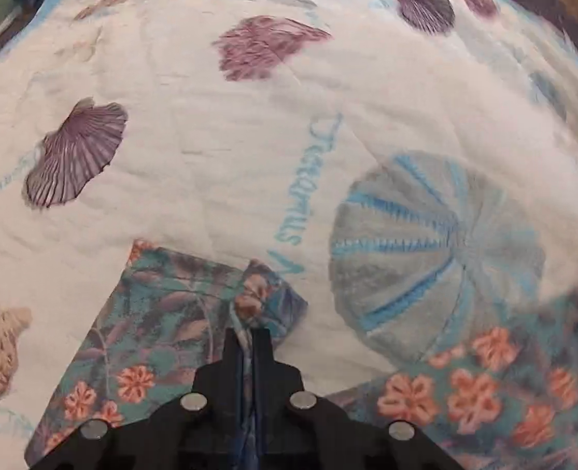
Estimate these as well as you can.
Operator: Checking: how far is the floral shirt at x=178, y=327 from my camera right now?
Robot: 0.127 metres
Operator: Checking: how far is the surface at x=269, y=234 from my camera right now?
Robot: 0.149 metres
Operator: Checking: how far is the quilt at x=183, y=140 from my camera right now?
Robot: 0.199 metres
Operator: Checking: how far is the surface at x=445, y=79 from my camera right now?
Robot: 0.205 metres
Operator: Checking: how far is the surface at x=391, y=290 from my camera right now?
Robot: 0.123 metres
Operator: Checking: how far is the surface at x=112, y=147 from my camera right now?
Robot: 0.207 metres
